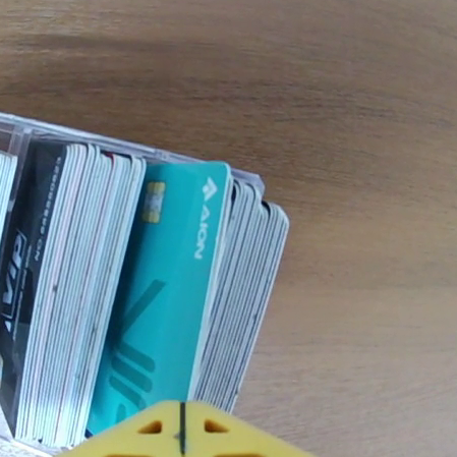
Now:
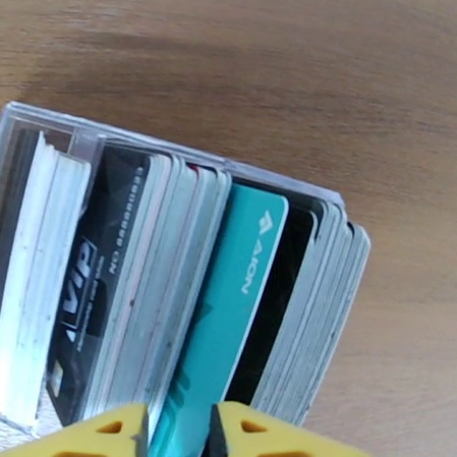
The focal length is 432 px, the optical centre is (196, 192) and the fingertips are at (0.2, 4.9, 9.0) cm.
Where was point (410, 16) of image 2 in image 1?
[350, 2]
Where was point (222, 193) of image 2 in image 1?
[137, 178]
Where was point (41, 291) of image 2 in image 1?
out of view
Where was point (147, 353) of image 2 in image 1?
[73, 339]
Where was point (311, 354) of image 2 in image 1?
[234, 336]
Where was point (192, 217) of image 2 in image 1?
[109, 202]
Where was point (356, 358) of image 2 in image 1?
[308, 347]
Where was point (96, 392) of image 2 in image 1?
[28, 379]
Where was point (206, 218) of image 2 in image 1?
[122, 203]
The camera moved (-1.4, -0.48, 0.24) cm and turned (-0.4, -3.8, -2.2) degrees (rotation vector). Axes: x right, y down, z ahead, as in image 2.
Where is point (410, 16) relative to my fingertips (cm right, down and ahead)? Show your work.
Match in image 1: (350, 2)
Lens distortion: too large to triangulate
Estimated depth ≈ 17.3 cm
Right of the camera ≈ 10.3 cm
Down from the camera ≈ -8.4 cm
Offset = (right, down, depth) - fingertips = (10.3, -8.4, 17.3) - (0.2, 4.9, 9.0) = (10.1, -13.3, 8.3) cm
Would closing now pinch that exact spot? no
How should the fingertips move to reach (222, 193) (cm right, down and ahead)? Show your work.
Match in image 1: (137, 178)
Lens distortion: small
With the camera's turn undone = (137, 178) rotated by (0.4, 3.8, 2.2) degrees = (167, 173)
Parallax in x = 167 - 222 = -55 px
Pixels from centre = 167 - 196 = -29 px
Depth = (focal length * move right - pixels from centre * move ahead) / parallax = (432 * (-1.4) - (-29) * 0.24) / (-55) = (-604.8 - (-6.96)) / (-55) = -597.84 / (-55) = 10.9 cm
Right of the camera = (x - centre x) * depth / focal length = (222 - 196) * 10.9 / 432 = 0.7 cm
Down from the camera = (y - centre y) * depth / focal length = (193 - 192) * 10.9 / 432 = 0.0 cm
Offset = (right, down, depth) - fingertips = (0.7, 0.0, 10.9) - (0.2, 4.9, 9.0) = (0.5, -4.9, 1.9) cm
Would closing now pinch that exact spot? no
